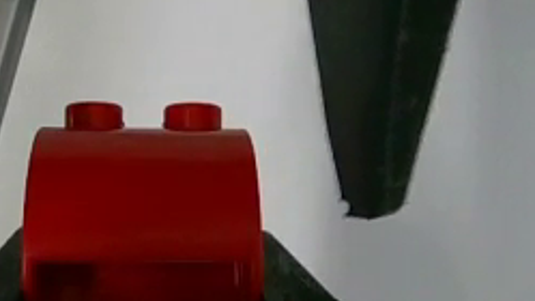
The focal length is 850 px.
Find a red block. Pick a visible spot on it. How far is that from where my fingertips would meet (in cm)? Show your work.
Where the fingertips would meet: at (143, 252), depth ≈ 14.9 cm
Red block: at (140, 216), depth ≈ 11.5 cm
Ahead = object depth − fingertip depth = 11.5 − 14.9 = -3.4 cm
Right of the fingertips ≈ 0.0 cm
Down from the fingertips ≈ -1.0 cm
Straight-line distance = √(ahead² + right² + down²) = √((-3.4)² + 0.0² + (-1.0)²) = 3.5 cm
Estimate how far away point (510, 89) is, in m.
0.346
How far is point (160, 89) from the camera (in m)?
0.425
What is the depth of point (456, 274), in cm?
33.0
